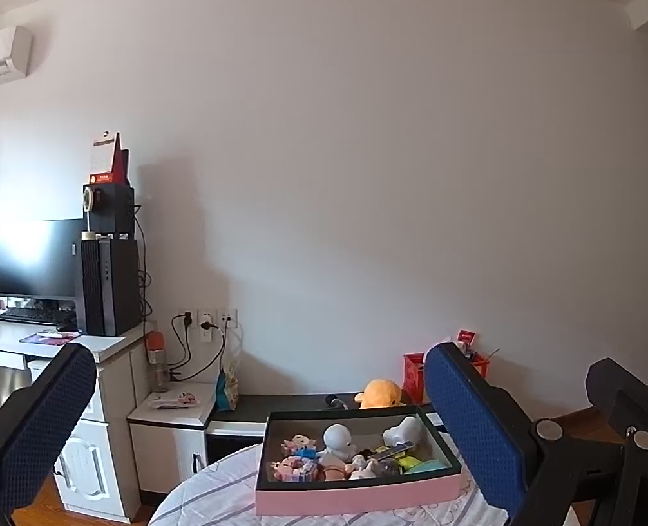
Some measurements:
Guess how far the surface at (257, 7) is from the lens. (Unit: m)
1.65 m.

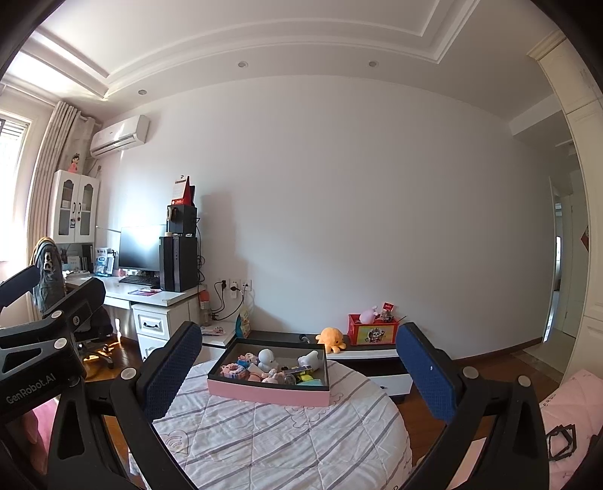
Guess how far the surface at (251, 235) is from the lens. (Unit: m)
1.70 m.

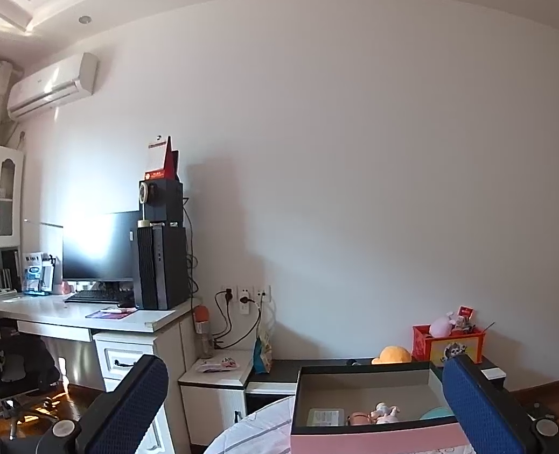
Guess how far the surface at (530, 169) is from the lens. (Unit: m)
1.54 m.

